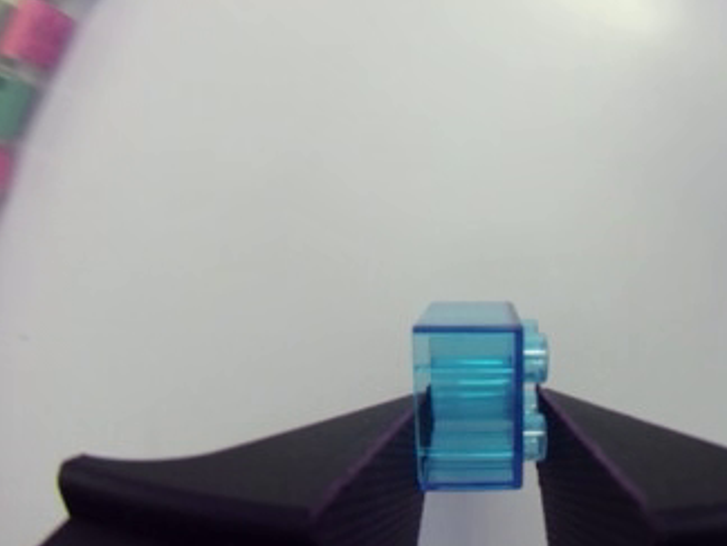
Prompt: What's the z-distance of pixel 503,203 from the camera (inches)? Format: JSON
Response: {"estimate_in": 6.3}

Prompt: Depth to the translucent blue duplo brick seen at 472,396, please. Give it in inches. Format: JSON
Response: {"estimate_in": 3.7}

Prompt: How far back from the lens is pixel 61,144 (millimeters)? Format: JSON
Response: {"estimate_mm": 223}

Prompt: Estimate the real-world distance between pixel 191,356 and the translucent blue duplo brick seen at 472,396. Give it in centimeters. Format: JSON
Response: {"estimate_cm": 13.5}

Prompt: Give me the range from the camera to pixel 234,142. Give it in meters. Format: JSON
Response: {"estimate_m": 0.191}

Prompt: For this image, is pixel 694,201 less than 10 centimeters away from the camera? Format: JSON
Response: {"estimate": false}

